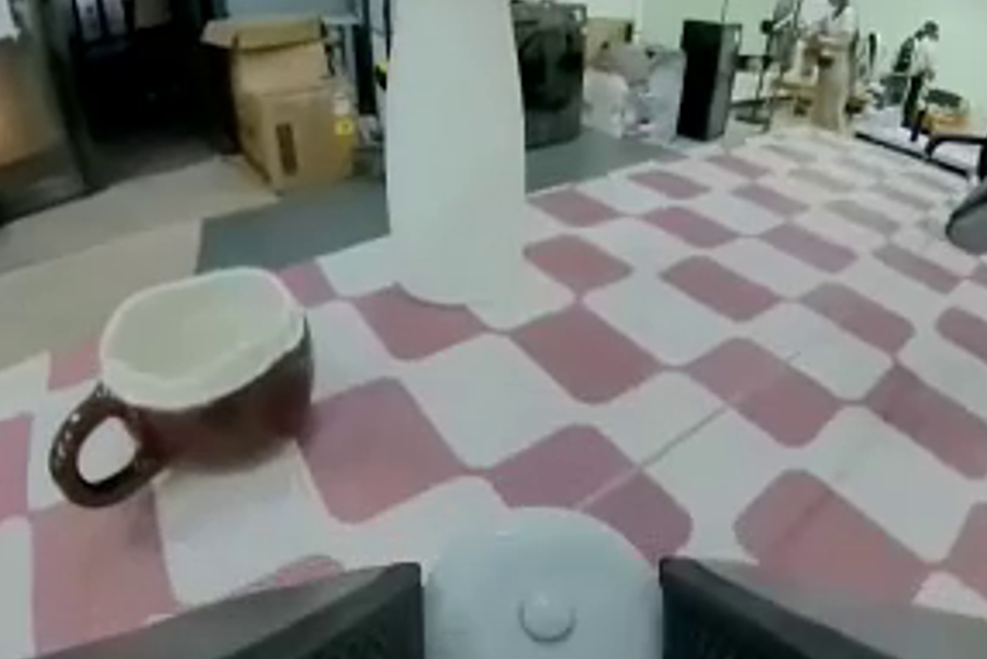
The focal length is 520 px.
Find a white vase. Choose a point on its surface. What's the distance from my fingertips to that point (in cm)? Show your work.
Where the fingertips would meet: at (572, 552), depth ≈ 11.0 cm
White vase: at (457, 81), depth ≈ 26.9 cm
Ahead = object depth − fingertip depth = 26.9 − 11.0 = 15.9 cm
Right of the fingertips ≈ -5.2 cm
Down from the fingertips ≈ -18.1 cm
Total distance = √(ahead² + right² + down²) = √(15.9² + (-5.2)² + (-18.1)²) = 24.6 cm
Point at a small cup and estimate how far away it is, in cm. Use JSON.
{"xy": [174, 350], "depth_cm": 20.5}
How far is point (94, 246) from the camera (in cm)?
181.3
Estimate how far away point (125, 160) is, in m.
2.489
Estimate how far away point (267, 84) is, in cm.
213.5
